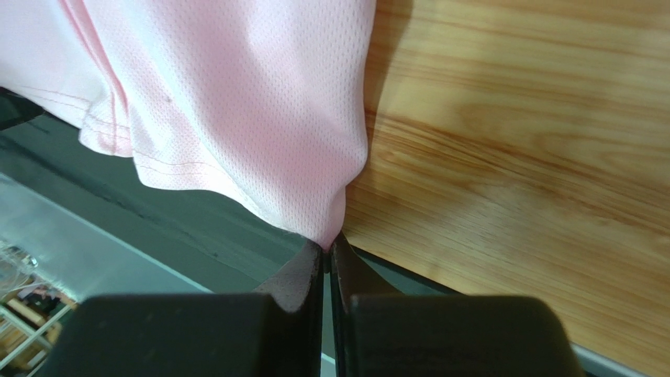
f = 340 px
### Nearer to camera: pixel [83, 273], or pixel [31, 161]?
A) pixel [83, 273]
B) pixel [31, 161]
B) pixel [31, 161]

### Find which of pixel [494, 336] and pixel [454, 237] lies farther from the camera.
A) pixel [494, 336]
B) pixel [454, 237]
B) pixel [454, 237]

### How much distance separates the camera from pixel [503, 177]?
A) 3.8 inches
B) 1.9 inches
A) 3.8 inches

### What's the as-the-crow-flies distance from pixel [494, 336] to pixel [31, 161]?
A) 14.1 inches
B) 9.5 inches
A) 14.1 inches

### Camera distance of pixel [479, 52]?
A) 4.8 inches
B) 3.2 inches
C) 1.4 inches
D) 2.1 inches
B) 3.2 inches

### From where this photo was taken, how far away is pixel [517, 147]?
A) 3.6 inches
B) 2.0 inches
A) 3.6 inches

